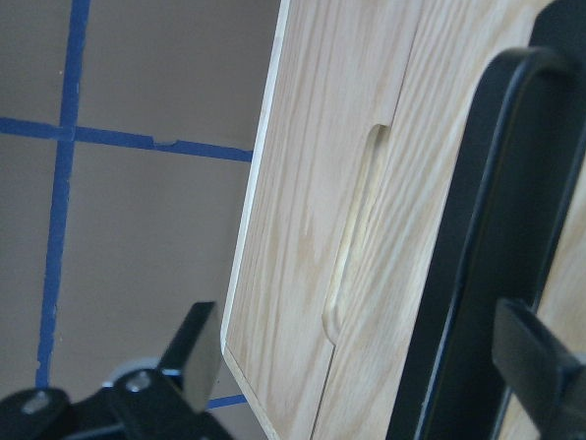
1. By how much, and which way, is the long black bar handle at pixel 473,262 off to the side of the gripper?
My estimate is 3.3 centimeters to the right.
